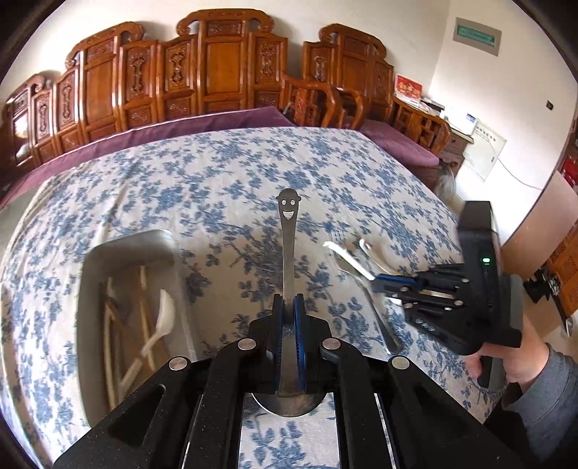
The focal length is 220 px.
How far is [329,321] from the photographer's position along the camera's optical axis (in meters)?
0.231

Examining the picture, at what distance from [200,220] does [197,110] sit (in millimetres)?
997

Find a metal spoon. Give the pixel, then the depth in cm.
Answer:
[288,231], 15.2 cm

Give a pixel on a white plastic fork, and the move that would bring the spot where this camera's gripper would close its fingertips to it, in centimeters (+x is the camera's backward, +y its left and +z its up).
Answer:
(159, 332), offset (-4.9, 12.7, -5.1)

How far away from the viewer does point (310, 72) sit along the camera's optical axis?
1007mm

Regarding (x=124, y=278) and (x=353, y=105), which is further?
(x=353, y=105)

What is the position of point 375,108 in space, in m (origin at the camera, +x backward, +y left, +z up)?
(-1.243, -0.604, 0.954)

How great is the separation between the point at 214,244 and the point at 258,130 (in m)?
0.420

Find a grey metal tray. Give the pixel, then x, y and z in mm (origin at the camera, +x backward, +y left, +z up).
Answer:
(134, 245), at (-211, 178, 0)

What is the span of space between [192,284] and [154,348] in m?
0.088

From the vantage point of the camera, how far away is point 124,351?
0.546 feet

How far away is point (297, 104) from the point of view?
0.894 m

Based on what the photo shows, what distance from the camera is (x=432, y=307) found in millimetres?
167

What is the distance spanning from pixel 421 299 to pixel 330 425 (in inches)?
5.82

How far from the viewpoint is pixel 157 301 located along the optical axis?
213mm

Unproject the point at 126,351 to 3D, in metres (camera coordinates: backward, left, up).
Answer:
(-0.167, 0.170, -0.112)

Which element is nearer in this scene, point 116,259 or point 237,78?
point 116,259

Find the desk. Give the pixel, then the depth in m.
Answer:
(224, 170), 0.398 m

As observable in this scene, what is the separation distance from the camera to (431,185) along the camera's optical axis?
1.109 metres

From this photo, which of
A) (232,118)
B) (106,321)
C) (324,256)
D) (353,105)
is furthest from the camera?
(232,118)

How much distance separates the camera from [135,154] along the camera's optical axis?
421 millimetres
